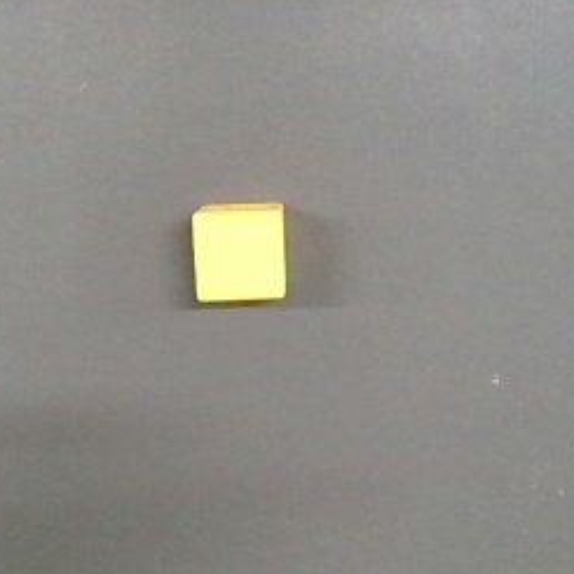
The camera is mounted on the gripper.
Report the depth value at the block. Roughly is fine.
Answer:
51 cm
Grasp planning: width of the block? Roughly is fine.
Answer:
5 cm
